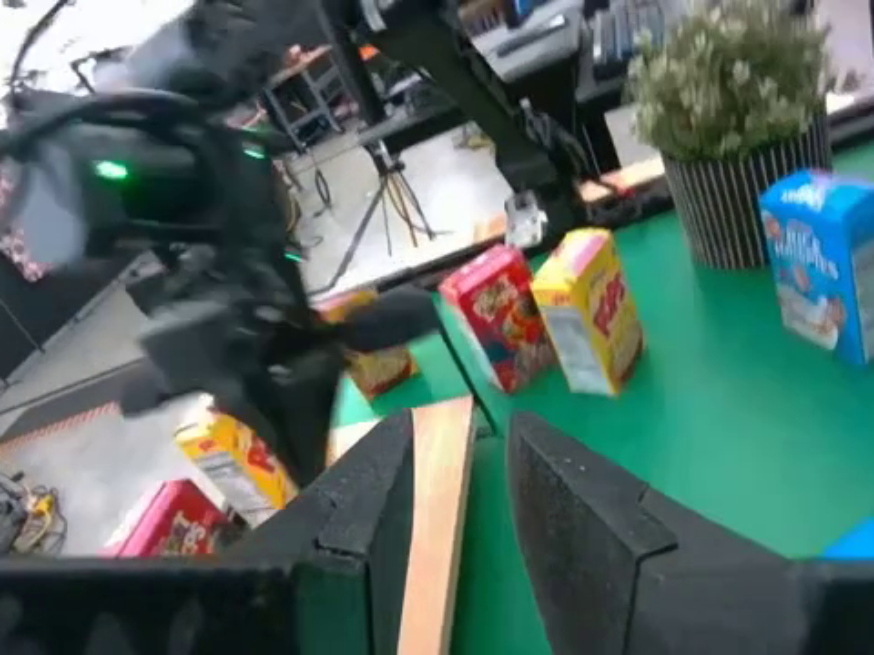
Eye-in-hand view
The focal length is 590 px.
Looking at this photo, what's the depth of the yellow carton at (587, 306)?
Answer: Close to 18.1 inches.
how long the yellow carton at (587, 306) in real life
Answer: 5.4 inches end to end.
Between the blue cereal box at (833, 217) and the yellow carton at (587, 306), what's the distance?
Answer: It comes to 6.5 inches.
